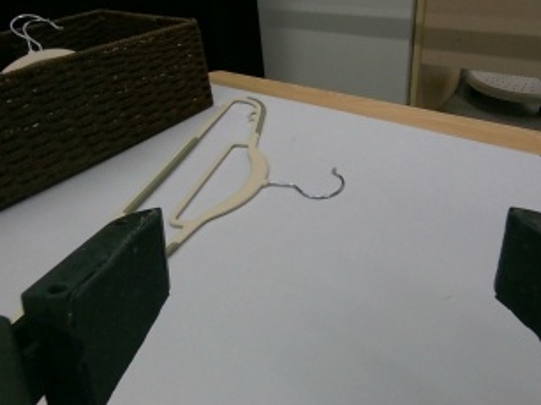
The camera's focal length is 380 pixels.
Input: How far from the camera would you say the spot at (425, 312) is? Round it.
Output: 25cm from the camera.
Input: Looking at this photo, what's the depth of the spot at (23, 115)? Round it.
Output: Its depth is about 40cm.
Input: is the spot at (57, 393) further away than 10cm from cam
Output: nope
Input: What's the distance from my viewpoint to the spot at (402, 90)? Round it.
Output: Its depth is about 152cm.
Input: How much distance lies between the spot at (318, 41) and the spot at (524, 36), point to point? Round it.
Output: Just about 76cm.
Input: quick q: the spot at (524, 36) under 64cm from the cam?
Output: nope
